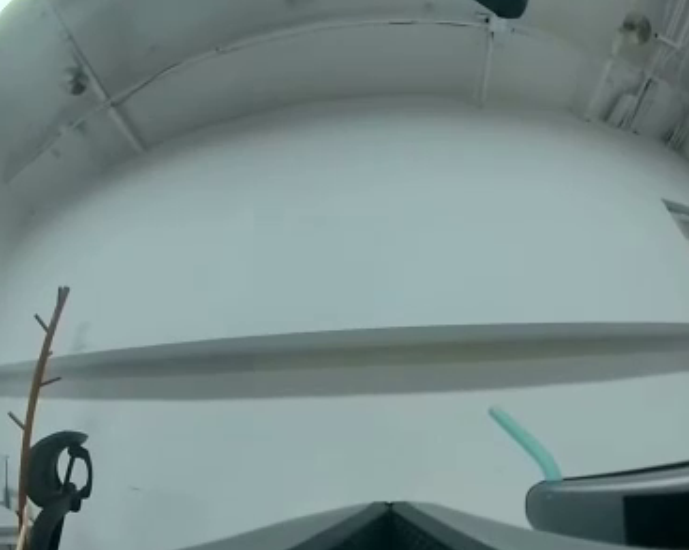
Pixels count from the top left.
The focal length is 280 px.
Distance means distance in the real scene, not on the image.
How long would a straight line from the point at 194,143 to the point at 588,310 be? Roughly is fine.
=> 2.2 meters.
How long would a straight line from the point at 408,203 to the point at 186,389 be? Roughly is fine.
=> 1.0 meters.
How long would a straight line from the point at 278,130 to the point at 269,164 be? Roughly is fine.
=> 0.4 meters.
